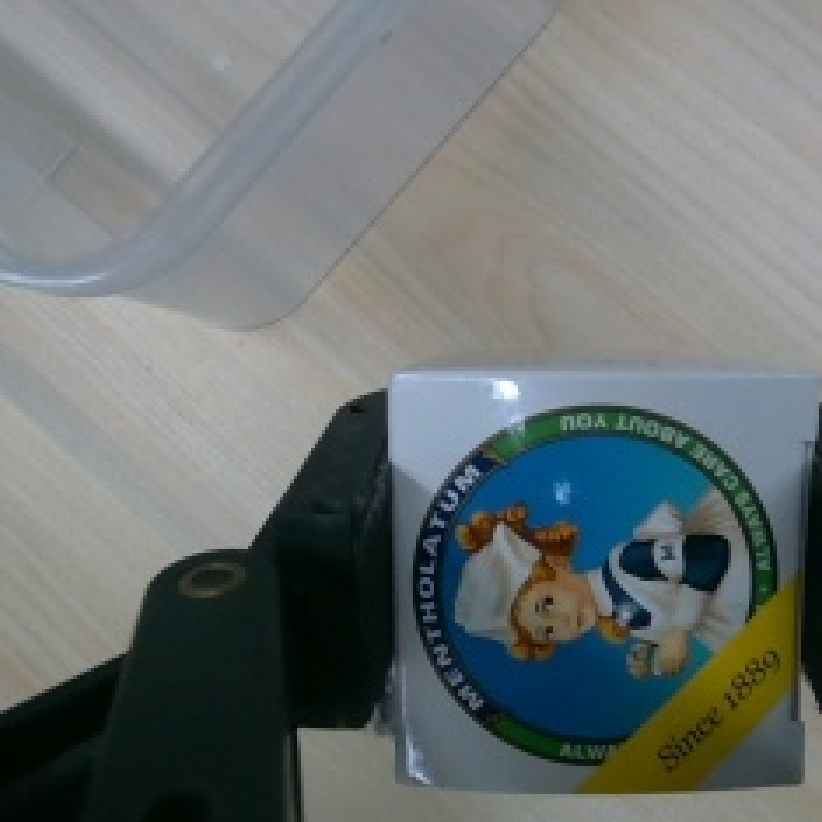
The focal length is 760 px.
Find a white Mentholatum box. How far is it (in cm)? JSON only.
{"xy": [603, 480], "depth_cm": 8.0}
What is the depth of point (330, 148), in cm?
20.9
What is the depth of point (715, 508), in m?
0.081
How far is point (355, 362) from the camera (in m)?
0.249
